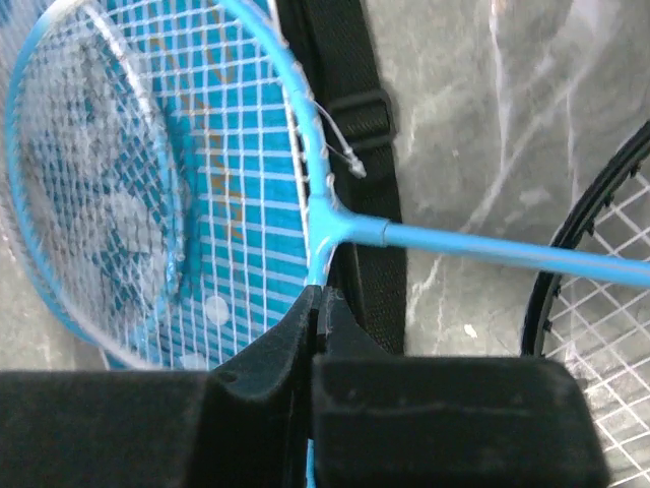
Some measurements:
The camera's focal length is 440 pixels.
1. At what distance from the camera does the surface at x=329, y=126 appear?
16.3 centimetres.
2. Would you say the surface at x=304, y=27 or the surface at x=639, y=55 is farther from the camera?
The surface at x=304, y=27.
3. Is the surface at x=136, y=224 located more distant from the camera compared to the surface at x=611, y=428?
Yes.
